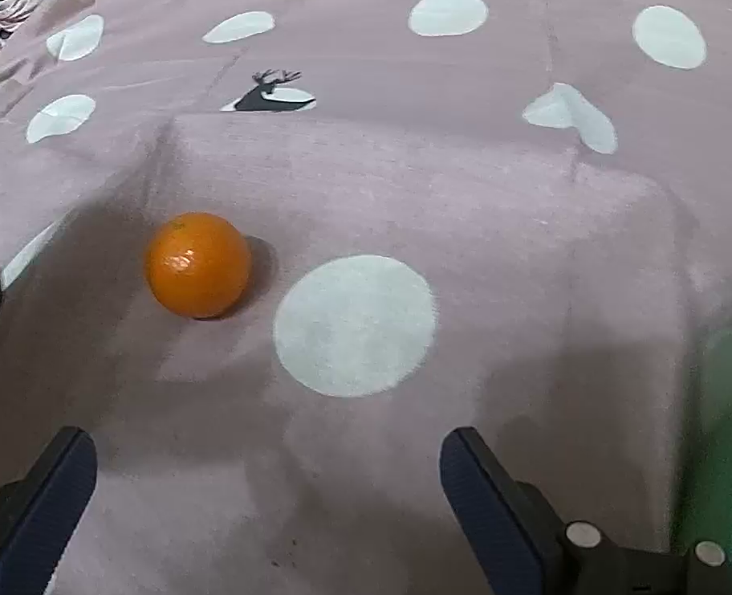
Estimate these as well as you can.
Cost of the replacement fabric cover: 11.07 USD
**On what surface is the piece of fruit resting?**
The fruit is resting on a pinkish fabric with large pale spots.

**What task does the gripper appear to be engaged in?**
Approaching a fruit, possibly to pick it up

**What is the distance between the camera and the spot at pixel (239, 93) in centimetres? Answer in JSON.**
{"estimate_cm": 33.4}

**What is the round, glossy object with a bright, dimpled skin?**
An orange

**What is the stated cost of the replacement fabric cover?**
11.07 USD

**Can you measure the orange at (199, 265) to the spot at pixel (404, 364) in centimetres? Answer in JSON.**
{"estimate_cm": 9.2}

